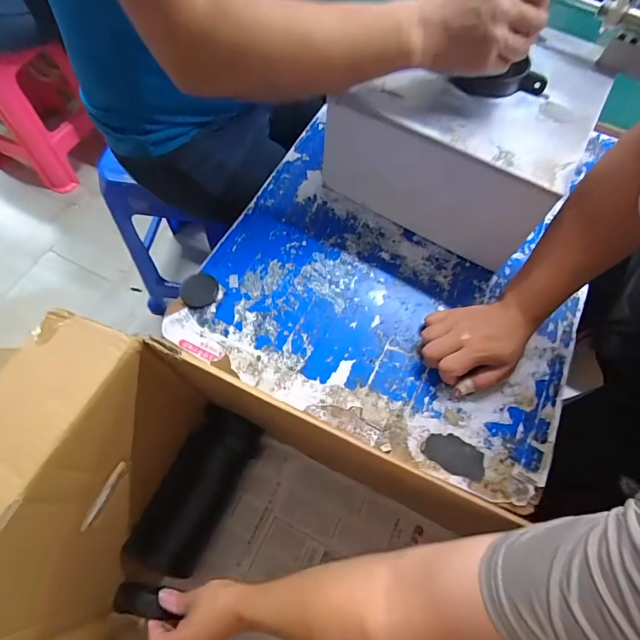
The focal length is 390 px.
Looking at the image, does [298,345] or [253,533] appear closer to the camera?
[298,345]

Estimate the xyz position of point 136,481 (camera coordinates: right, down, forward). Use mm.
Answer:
(-290, 257, 612)

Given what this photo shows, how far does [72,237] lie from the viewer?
4.711 feet

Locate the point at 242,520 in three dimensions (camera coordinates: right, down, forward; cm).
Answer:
(-14.1, 36.2, 69.5)

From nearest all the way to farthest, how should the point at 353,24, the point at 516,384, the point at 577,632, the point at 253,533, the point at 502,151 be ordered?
the point at 577,632 < the point at 353,24 < the point at 502,151 < the point at 516,384 < the point at 253,533

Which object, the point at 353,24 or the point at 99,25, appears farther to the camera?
the point at 99,25

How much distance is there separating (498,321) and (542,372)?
97 millimetres

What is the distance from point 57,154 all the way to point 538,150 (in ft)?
5.209

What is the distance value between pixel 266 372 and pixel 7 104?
4.566 ft

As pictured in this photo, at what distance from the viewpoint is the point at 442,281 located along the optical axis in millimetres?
549

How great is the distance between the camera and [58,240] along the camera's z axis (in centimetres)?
140.8

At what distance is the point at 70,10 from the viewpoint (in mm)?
506

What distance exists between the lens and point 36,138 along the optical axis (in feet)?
4.341

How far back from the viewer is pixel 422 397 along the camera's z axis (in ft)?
1.566

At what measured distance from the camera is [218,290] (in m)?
0.528

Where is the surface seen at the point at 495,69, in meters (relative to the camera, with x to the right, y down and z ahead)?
(0.191, -0.272, 0.420)

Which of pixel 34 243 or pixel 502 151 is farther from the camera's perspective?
pixel 34 243

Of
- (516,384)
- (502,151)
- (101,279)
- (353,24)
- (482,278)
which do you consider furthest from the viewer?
(101,279)

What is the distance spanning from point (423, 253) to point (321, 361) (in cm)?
22.5

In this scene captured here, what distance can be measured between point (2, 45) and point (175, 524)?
135.3cm

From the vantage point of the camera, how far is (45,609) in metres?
0.476

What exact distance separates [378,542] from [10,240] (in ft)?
5.167

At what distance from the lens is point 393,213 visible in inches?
22.75
